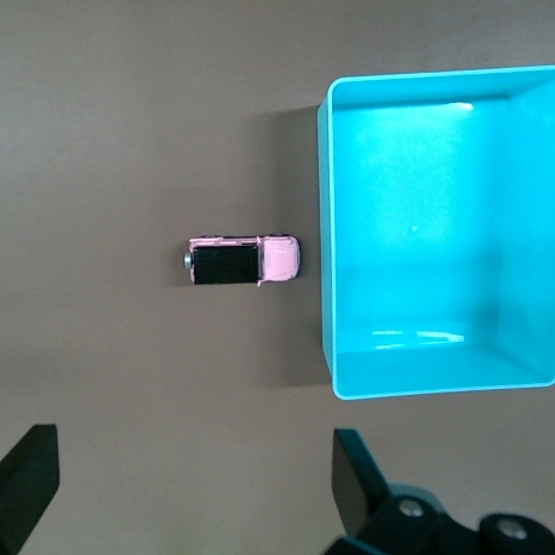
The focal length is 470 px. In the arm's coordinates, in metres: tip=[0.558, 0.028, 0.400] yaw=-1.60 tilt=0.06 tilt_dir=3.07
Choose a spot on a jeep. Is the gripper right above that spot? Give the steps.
Jeep: pixel (242, 262)
Going straight down, the gripper lands at: (218, 263)
Gap right in the picture ≈ 0.027 m
Gap up in the picture ≈ 0.001 m
Picture right, in the arm's axes = (cos(yaw), sin(yaw)) = (cos(-1.60), sin(-1.60)) = (-0.029, -1.000)
Picture up, in the arm's axes = (-sin(yaw), cos(yaw)) = (1.000, -0.029)
Move = gap right * picture right + gap up * picture up = 0.027 * (-0.029, -1.000) + 0.001 * (1.000, -0.029) = (0.000, -0.027) m
Target = tip + move = (0.558, 0.028) + (0.000, -0.027) = (0.558, 0.001) m
Length of the move = sqrt(0.000^2 + (-0.027)^2) = 0.027 m
Lined up (within 0.02 m)? 0.027 >= 0.02, so no
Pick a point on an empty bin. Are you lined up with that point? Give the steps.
Empty bin: pixel (327, 240)
Going straight down, the gripper lands at: (218, 263)
Gap right in the picture ≈ 0.114 m
Gap up in the picture ≈ 0.027 m
Picture right, in the arm's axes = (cos(yaw), sin(yaw)) = (cos(-1.60), sin(-1.60)) = (-0.029, -1.000)
Picture up, in the arm's axes = (-sin(yaw), cos(yaw)) = (1.000, -0.029)
Move = gap right * picture right + gap up * picture up = 0.114 * (-0.029, -1.000) + 0.027 * (1.000, -0.029) = (0.024, -0.115) m
Target = tip + move = (0.558, 0.028) + (0.024, -0.115) = (0.582, -0.087) m
Length of the move = sqrt(0.024^2 + (-0.115)^2) = 0.117 m
Lined up (within 0.02 m)? 0.117 >= 0.02, so no
